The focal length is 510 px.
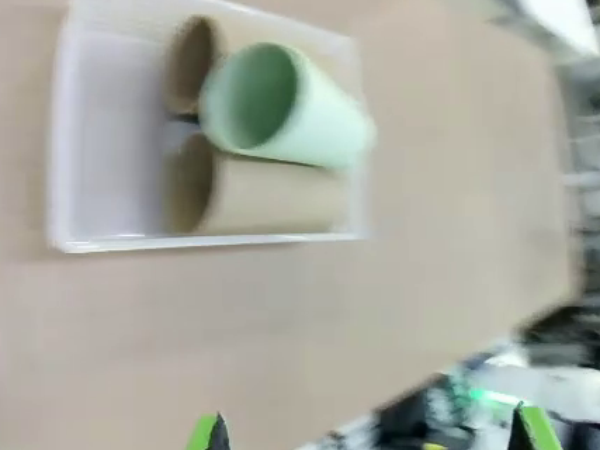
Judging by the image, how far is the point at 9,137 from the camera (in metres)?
0.359

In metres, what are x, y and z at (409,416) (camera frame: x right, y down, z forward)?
(0.188, 0.334, 0.829)

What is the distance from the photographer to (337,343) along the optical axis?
56.2cm

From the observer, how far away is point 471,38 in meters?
0.839

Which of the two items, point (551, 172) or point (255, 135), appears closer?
point (255, 135)

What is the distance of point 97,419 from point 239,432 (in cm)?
14.7

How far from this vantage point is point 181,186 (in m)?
0.438

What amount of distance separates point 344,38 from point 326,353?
1.257 ft

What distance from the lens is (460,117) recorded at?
0.781 metres

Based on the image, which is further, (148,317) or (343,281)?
(343,281)

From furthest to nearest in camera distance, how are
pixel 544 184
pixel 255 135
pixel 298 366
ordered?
1. pixel 544 184
2. pixel 298 366
3. pixel 255 135

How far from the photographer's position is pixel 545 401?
93.2cm

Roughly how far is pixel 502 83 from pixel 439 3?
0.221 meters

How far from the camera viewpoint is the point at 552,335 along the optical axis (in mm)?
2456

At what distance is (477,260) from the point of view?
2.556 ft

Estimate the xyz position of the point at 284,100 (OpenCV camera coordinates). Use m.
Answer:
(-0.014, -0.102, 0.411)

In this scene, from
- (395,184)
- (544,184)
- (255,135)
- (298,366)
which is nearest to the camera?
(255,135)

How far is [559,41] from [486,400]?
1.078m

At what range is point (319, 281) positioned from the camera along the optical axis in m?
0.555

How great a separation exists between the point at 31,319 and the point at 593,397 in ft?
3.259

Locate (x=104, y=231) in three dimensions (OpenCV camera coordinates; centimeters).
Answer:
(-16.4, 0.3, 40.6)

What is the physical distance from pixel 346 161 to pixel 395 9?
36.2cm

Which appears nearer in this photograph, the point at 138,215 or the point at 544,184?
the point at 138,215
